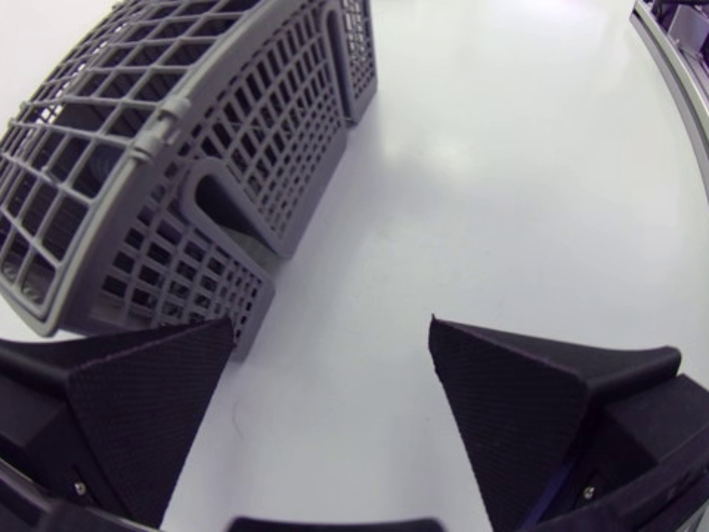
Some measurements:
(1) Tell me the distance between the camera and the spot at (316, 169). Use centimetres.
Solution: 17.1 cm.
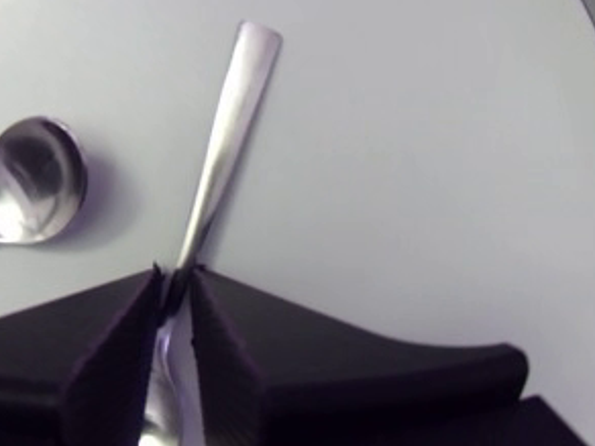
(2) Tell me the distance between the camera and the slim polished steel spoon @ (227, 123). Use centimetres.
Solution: 11.1 cm.
